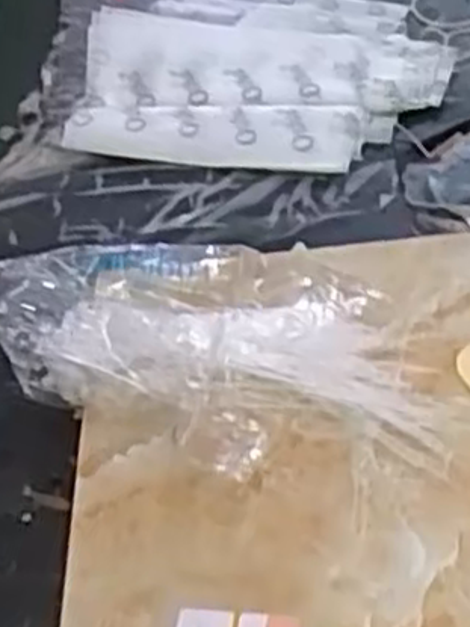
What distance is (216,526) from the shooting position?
48.8 centimetres

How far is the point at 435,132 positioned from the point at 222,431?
289mm

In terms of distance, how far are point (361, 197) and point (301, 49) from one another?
14.4 centimetres

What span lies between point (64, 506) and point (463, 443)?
0.193 metres

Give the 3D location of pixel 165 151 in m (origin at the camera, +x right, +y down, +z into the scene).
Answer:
(-0.047, -0.109, 0.697)

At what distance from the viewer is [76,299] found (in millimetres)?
501

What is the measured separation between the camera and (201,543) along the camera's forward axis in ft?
1.581

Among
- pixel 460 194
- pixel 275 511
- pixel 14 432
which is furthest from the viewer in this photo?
pixel 460 194

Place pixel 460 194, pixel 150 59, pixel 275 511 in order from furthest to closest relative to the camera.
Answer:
pixel 150 59, pixel 460 194, pixel 275 511

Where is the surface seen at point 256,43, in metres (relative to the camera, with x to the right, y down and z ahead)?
(0.015, -0.196, 0.741)

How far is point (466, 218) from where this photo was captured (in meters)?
0.632

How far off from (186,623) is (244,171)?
326mm

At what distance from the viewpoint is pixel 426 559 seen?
0.462 m

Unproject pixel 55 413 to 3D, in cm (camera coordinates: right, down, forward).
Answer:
(-9.3, 5.1, 55.2)

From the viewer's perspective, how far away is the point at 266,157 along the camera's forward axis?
2.223ft

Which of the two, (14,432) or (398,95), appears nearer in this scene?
(14,432)

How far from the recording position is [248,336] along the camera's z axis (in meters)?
0.510

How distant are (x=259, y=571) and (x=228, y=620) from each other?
41 millimetres

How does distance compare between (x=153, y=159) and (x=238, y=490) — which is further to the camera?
(x=153, y=159)

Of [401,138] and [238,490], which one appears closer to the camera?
[238,490]

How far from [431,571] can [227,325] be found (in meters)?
0.147

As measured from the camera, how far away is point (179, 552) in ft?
1.573

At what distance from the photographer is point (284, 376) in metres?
0.513
